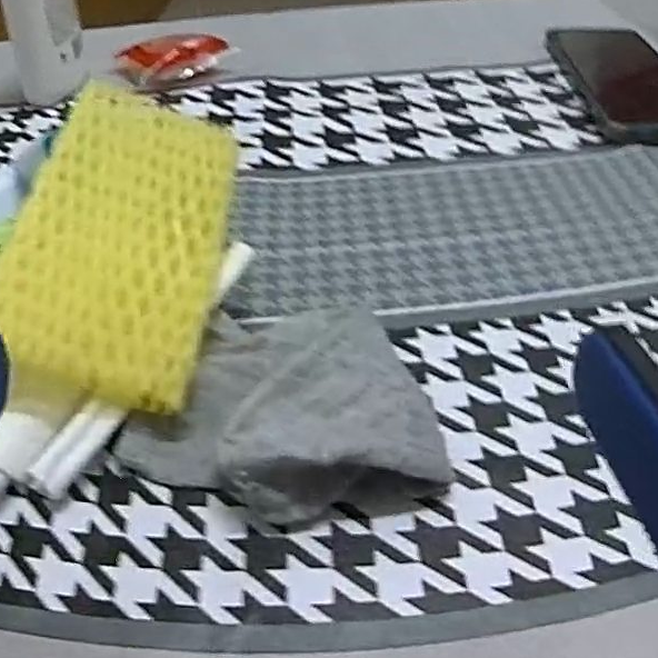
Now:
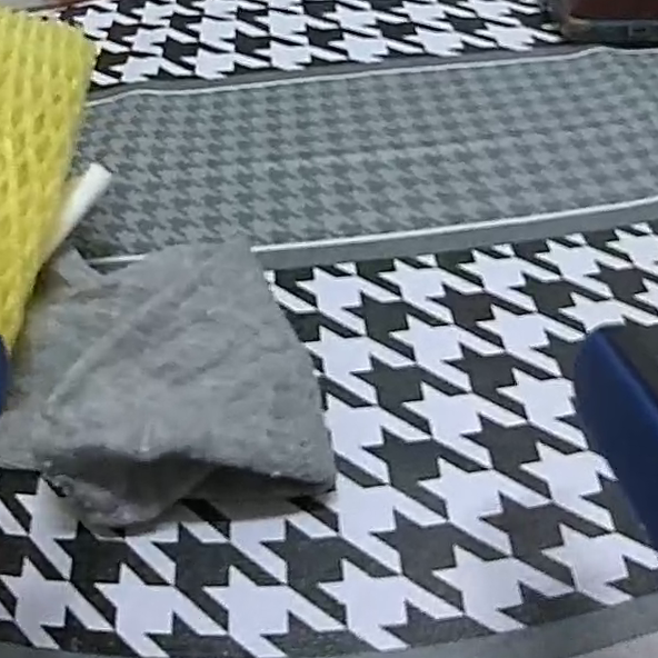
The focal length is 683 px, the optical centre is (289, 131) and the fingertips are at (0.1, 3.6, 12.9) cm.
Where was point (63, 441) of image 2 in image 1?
[254, 457]
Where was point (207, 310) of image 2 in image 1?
[346, 359]
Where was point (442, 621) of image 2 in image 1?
[537, 582]
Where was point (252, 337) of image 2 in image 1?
[382, 379]
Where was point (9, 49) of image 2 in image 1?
[171, 144]
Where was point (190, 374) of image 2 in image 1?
[335, 407]
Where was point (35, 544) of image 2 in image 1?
[210, 544]
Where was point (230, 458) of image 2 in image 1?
[387, 463]
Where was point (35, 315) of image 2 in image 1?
[201, 363]
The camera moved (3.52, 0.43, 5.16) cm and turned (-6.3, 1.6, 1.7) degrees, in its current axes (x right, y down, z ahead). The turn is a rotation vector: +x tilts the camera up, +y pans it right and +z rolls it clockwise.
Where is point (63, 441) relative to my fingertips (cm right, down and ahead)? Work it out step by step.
In image 1: (254, 457)
Lens distortion: too large to triangulate
Depth by eye ≈ 12.5 cm
Right of the camera ≈ -4.6 cm
Down from the camera ≈ 6.4 cm
Offset = (right, down, depth) - fingertips = (-4.6, 6.4, 12.5) - (0.1, 3.6, 12.9) = (-4.7, 2.8, -0.4) cm
Between the fingers? no
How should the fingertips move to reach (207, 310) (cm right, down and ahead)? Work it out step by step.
In image 1: (346, 359)
Lens distortion: small
Corrected for the turn = (346, 359) rotated by (6.3, -1.6, -1.7) degrees = (331, 276)
Shift in x = 331 - 207 = 124 px
Pixels from centre = 331 - 289 = 42 px
Depth = (focal length * move right - pixels from centre * move ahead) / shift = (683 * 3.52 - 42 * 5.16) / 124 = (2404.16 - 216.72) / 124 = 2187.44 / 124 = 17.6 cm
Right of the camera ≈ -2.2 cm
Down from the camera ≈ 4.8 cm
Offset = (right, down, depth) - fingertips = (-2.2, 4.8, 17.6) - (0.1, 3.6, 12.9) = (-2.3, 1.2, 4.7) cm
Between the fingers? no
